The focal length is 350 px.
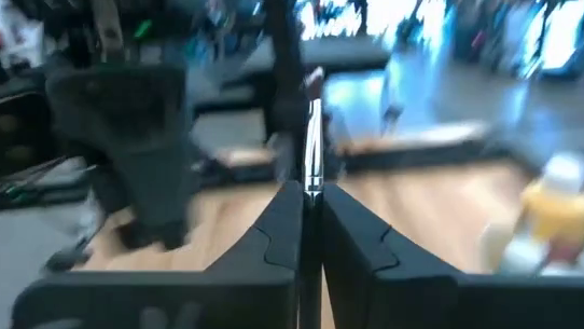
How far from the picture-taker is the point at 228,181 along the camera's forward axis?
648 millimetres

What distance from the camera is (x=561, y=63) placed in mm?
3828

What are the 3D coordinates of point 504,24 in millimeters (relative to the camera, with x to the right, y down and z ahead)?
(2506, -1651, 4095)

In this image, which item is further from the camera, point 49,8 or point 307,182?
point 49,8

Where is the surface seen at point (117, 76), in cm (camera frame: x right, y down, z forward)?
(-7.8, -4.0, 15.2)

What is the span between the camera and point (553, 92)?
11.648ft

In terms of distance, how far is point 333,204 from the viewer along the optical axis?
0.295 ft

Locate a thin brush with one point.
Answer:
(310, 148)

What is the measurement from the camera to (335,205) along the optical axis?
0.089 metres

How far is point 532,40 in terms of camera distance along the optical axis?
154.11 inches

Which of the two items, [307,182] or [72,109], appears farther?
[72,109]

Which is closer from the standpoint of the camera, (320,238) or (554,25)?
(320,238)

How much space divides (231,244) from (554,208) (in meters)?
0.380

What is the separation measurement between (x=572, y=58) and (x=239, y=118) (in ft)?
14.006

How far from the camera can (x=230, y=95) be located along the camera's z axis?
1.032 m

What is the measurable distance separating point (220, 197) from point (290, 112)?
0.644 feet

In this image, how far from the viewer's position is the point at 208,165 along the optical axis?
0.635 metres

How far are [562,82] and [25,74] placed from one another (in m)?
4.796
